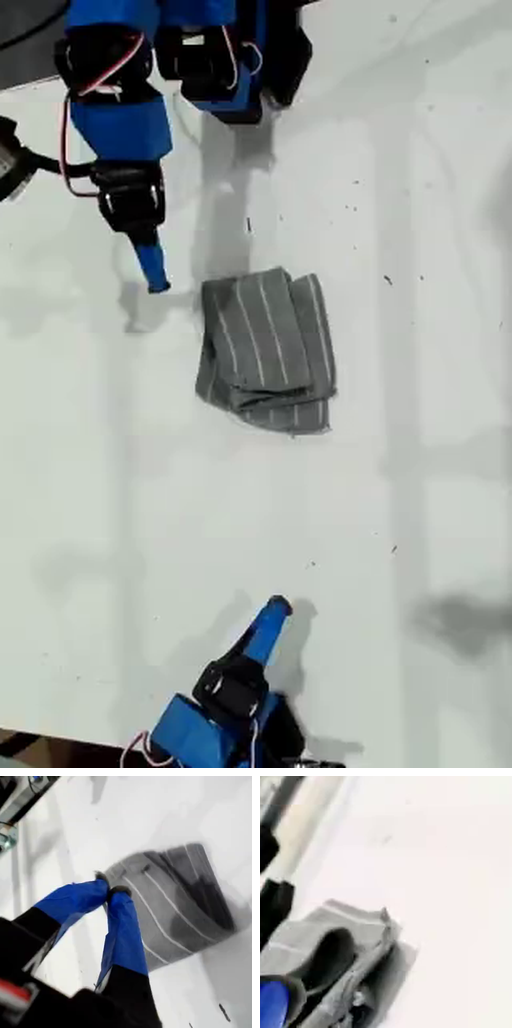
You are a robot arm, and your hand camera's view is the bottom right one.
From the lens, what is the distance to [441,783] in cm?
44.3

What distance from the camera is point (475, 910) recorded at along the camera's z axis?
0.304 m

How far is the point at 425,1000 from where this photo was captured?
29.7cm

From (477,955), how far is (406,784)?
0.273m

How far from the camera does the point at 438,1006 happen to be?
28.3 centimetres

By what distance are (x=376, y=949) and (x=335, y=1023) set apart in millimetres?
49

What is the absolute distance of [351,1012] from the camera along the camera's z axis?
0.348 meters

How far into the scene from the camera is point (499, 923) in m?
0.278

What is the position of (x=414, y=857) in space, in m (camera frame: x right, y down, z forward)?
(0.019, -0.031, 0.412)

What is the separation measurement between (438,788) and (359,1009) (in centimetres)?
18.2

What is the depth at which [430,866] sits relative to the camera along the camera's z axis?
1.247 feet

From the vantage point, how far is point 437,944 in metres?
0.318

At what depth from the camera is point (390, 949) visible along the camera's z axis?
0.358 meters

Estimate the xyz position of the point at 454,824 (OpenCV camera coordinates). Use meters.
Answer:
(0.043, -0.049, 0.385)

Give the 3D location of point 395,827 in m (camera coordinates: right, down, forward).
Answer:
(0.008, -0.060, 0.482)
